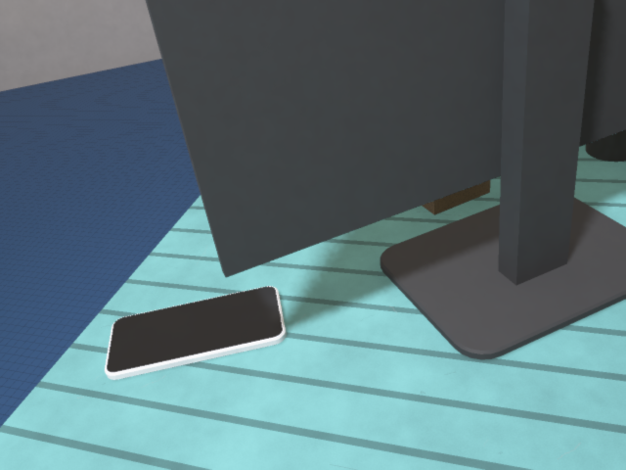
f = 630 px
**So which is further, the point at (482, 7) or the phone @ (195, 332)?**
The phone @ (195, 332)

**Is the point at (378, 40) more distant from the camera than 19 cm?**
Yep

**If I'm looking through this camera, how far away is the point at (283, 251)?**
46.0 cm

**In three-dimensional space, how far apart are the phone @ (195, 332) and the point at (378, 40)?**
29.8 cm

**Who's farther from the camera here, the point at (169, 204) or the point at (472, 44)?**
The point at (169, 204)

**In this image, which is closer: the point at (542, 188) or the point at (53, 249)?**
The point at (542, 188)

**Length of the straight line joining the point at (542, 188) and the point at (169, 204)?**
195.9 cm

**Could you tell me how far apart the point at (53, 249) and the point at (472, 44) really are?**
201.8 cm

